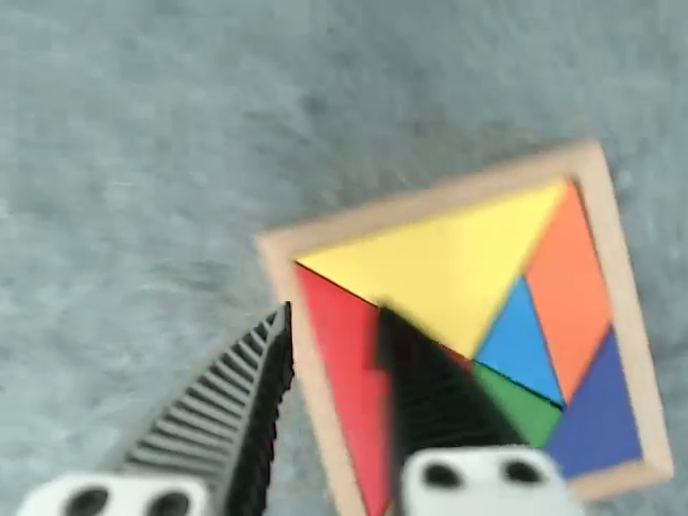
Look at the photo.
A string stretched from the tray at <430, 205> to point <149, 30> would measure 9.2 cm.
The camera is separated from the tray at <430, 205> by 14.0 cm.
The depth of point <260, 67> is 13.6 cm.
Point <221, 114> has a depth from the camera of 13.9 cm.
